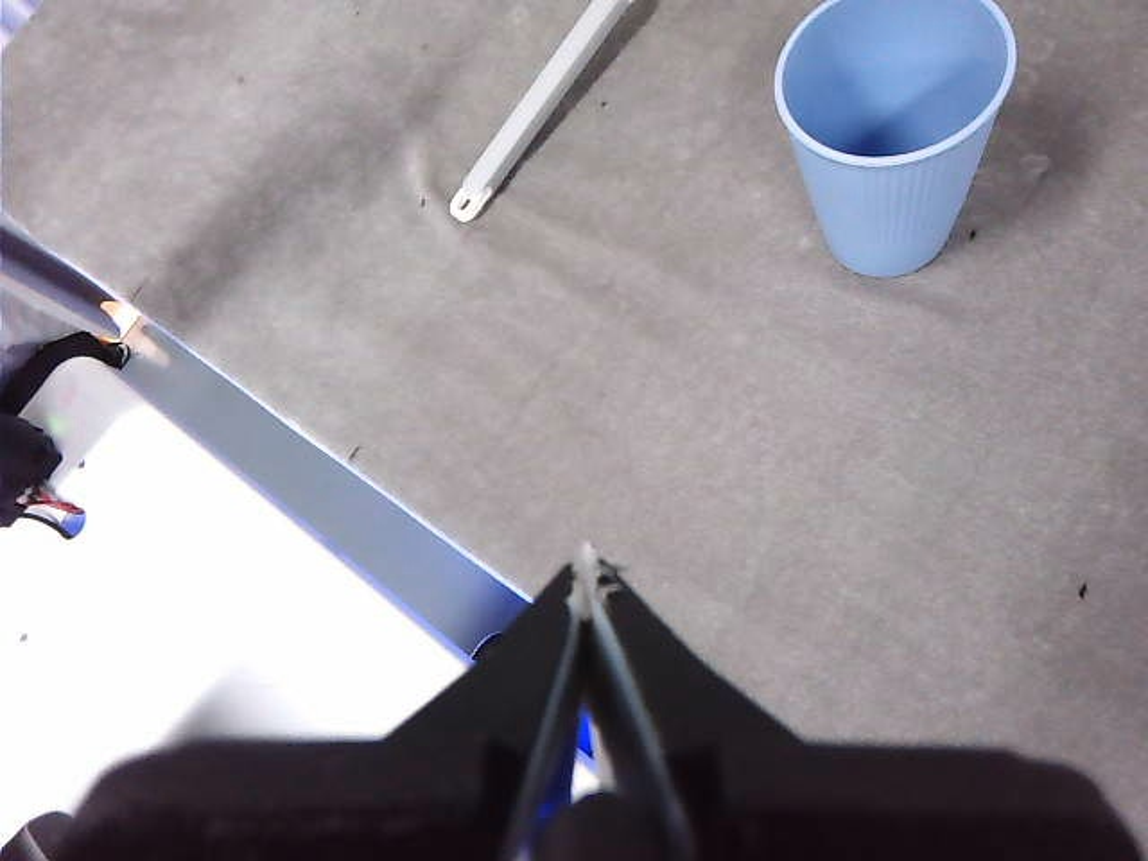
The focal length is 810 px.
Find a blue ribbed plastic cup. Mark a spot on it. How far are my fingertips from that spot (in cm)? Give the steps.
Where the fingertips would meet: at (587, 584), depth ≈ 13.4 cm
Blue ribbed plastic cup: at (890, 88), depth ≈ 34.5 cm
Ahead = object depth - fingertip depth = 34.5 - 13.4 = 21.1 cm
Right of the fingertips ≈ 12.8 cm
Down from the fingertips ≈ -17.0 cm
Total distance = √(ahead² + right² + down²) = √(21.1² + 12.8² + (-17.0)²) = 30.0 cm
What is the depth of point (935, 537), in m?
0.342
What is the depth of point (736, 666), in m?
0.349
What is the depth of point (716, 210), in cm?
42.6
